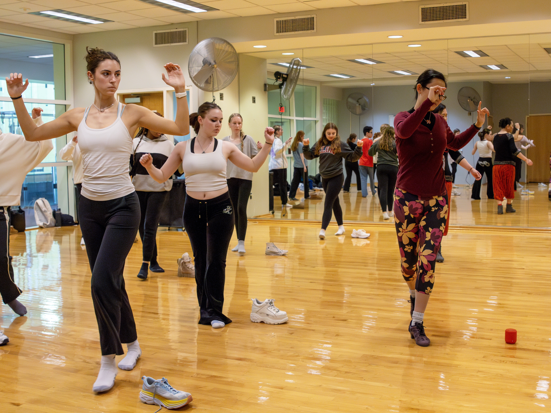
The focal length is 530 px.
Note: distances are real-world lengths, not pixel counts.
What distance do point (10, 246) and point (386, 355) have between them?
20.5 ft

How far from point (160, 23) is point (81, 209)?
7.02 m

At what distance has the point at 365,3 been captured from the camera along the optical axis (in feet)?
25.0

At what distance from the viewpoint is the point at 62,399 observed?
2.68 m

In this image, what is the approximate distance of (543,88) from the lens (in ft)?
28.3

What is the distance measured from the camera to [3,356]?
331 cm

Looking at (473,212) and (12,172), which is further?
(473,212)

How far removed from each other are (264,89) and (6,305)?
653cm

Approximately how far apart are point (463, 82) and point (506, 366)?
7.32 m

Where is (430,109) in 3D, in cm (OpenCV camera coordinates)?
(88, -55, 303)

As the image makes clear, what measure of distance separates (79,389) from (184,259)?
2.68 meters

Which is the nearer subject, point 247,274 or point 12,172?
point 12,172

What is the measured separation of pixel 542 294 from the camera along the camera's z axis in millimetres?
4535

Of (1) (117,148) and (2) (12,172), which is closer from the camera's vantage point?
(1) (117,148)

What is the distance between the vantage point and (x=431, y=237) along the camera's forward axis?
10.6 feet

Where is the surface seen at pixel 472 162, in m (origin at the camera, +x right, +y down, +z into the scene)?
(3.60, -0.81, 9.74)

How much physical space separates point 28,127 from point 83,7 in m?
5.88

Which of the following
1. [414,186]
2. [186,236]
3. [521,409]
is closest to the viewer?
[521,409]

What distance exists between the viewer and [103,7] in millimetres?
7805

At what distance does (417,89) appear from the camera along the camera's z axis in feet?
10.2

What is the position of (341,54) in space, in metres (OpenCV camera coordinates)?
(1.12, -2.58, 8.99)

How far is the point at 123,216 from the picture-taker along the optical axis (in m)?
2.68

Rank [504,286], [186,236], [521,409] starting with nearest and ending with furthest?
[521,409] → [504,286] → [186,236]
